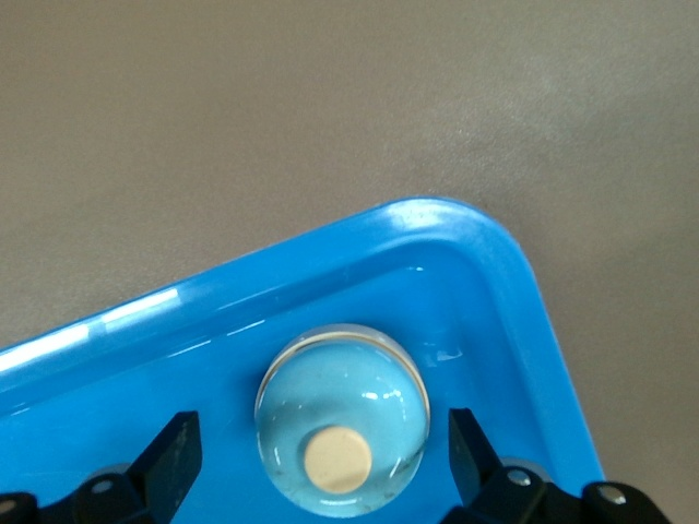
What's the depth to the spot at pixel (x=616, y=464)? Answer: 16.7 cm
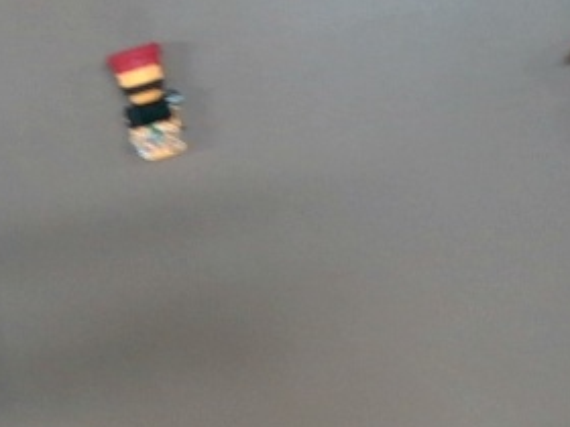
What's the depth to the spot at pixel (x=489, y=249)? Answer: 57.7 cm
